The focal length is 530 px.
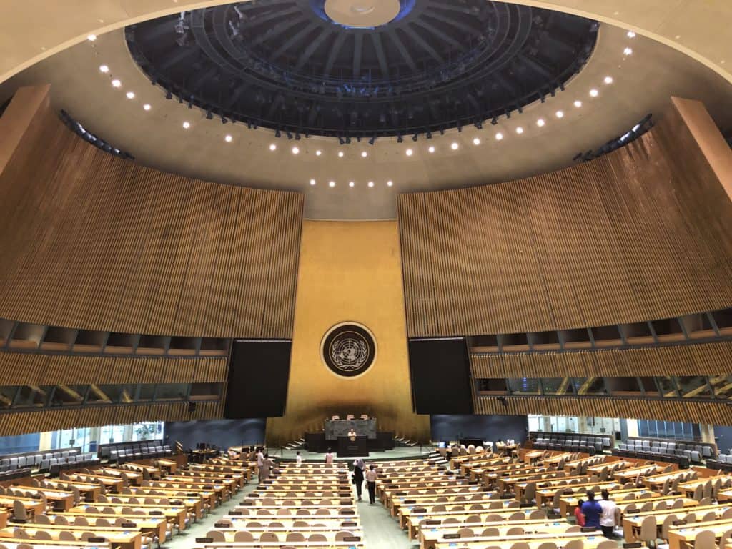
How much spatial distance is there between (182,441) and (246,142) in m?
12.2

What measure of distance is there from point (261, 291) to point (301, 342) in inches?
173

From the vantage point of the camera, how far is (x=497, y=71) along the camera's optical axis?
17094 mm

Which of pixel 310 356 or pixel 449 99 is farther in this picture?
pixel 310 356

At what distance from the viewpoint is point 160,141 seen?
59.4 ft

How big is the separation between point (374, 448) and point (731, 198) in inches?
597

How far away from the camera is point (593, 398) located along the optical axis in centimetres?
1836

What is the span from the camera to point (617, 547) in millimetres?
6723

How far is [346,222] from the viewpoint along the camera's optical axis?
80.0 ft

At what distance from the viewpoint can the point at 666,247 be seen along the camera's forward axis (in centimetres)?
1536

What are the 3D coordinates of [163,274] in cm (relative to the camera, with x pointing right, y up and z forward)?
(-697, -1, 1838)

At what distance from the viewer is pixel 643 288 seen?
16.4 meters

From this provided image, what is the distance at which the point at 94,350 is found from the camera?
17453 mm

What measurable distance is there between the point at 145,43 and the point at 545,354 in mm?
16511

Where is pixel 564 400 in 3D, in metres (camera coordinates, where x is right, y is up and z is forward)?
(7.13, -4.53, 19.20)

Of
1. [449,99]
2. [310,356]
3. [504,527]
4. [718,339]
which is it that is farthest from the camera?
[310,356]

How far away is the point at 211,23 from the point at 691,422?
17442 millimetres

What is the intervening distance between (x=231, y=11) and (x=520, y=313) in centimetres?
1375

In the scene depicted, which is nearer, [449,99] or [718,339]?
[718,339]

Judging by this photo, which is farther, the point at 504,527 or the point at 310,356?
the point at 310,356

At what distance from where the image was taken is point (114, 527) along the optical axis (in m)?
8.28

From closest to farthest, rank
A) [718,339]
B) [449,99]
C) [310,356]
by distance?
[718,339], [449,99], [310,356]

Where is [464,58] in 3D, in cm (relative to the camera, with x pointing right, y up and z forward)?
(306, 670, 1662)
